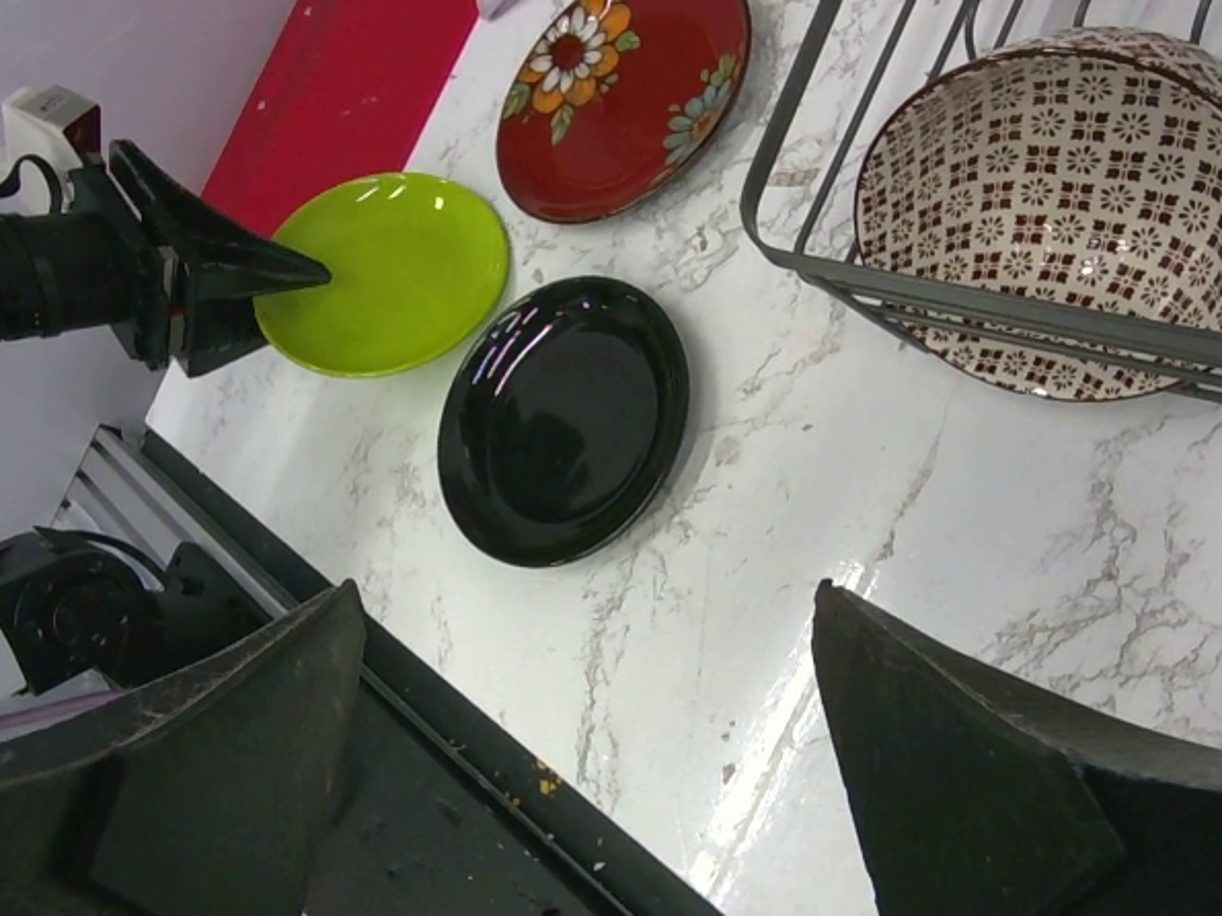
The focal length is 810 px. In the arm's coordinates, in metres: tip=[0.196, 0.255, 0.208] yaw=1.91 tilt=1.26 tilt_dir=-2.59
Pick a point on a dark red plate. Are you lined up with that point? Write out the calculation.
Dark red plate: at (625, 87)
Where the gripper would land if it went straight down: (871, 687)
Error right in the image ≈ -0.091 m
Error up in the image ≈ 0.329 m
Image right, in the arm's axes = (cos(yaw), sin(yaw)) = (cos(1.91), sin(1.91)) = (-0.333, 0.943)
Image up, in the arm's axes = (-sin(yaw), cos(yaw)) = (-0.943, -0.333)
Move = error right × image right + error up × image up = -0.091 × (-0.333, 0.943) + 0.329 × (-0.943, -0.333) = (-0.280, -0.195) m
Target = tip + move = (0.196, 0.255) + (-0.280, -0.195) = (-0.084, 0.060) m
Length of the move = √((-0.280)² + (-0.195)²) = 0.341 m
Lined up (within 0.02 m)? 0.341 ≥ 0.02, so no
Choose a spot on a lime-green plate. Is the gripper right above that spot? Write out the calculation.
Lime-green plate: at (409, 245)
Where the gripper would land if it went straight down: (871, 687)
Error right in the image ≈ -0.242 m
Error up in the image ≈ 0.279 m
Image right, in the arm's axes = (cos(yaw), sin(yaw)) = (cos(1.91), sin(1.91)) = (-0.333, 0.943)
Image up, in the arm's axes = (-sin(yaw), cos(yaw)) = (-0.943, -0.333)
Move = error right × image right + error up × image up = -0.242 × (-0.333, 0.943) + 0.279 × (-0.943, -0.333) = (-0.183, -0.321) m
Target = tip + move = (0.196, 0.255) + (-0.183, -0.321) = (0.013, -0.066) m
Length of the move = √((-0.183)² + (-0.321)²) = 0.369 m
Lined up (within 0.02 m)? 0.369 ≥ 0.02, so no
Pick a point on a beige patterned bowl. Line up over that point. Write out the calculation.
Beige patterned bowl: at (1077, 169)
Where the gripper would land if it went straight down: (871, 687)
Error right in the image ≈ 0.100 m
Error up in the image ≈ 0.154 m
Image right, in the arm's axes = (cos(yaw), sin(yaw)) = (cos(1.91), sin(1.91)) = (-0.333, 0.943)
Image up, in the arm's axes = (-sin(yaw), cos(yaw)) = (-0.943, -0.333)
Move = error right × image right + error up × image up = 0.100 × (-0.333, 0.943) + 0.154 × (-0.943, -0.333) = (-0.179, 0.043) m
Target = tip + move = (0.196, 0.255) + (-0.179, 0.043) = (0.017, 0.298) m
Length of the move = √((-0.179)² + 0.043²) = 0.184 m
Lined up before moving (within 0.02 m)? 0.184 ≥ 0.02, so no
